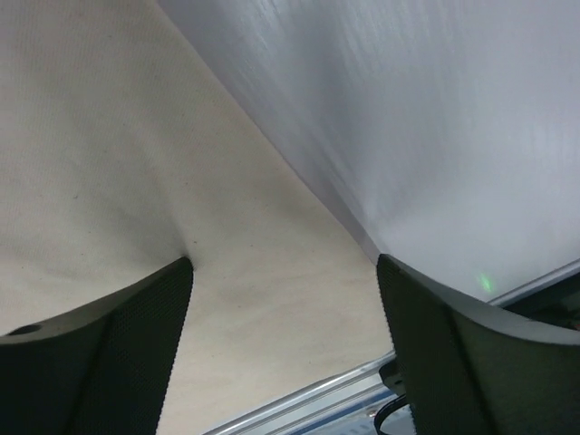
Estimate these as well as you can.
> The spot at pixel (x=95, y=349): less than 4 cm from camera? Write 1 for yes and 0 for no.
0
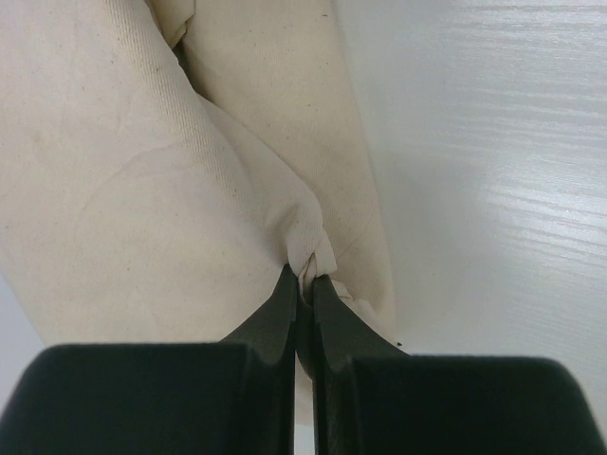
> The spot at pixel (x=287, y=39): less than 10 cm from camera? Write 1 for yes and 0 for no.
0
